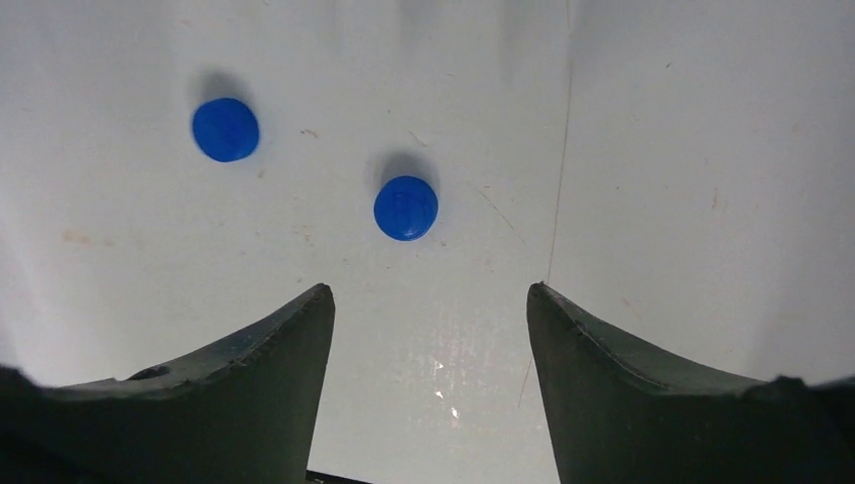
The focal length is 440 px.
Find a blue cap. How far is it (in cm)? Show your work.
Position in the image: (404, 204)
Opposite edges: (383, 231), (428, 186)
Span in pixels = √((428 - 383)² + (231 - 186)²) = 64 px
Physical span ≈ 3.1 cm
Distance = focal length · physical span / span in pixels = 440 · 3.1 / 64 = 21.3 cm
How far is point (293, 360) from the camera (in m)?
0.110
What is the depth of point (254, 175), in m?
0.226
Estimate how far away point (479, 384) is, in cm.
25.5
